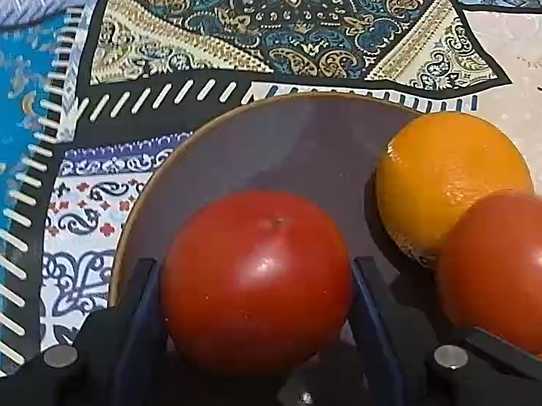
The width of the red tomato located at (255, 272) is 0.044 m.
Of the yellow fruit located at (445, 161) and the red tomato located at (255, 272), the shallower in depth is the red tomato.
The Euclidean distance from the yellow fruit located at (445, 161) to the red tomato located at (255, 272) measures 0.087 m.
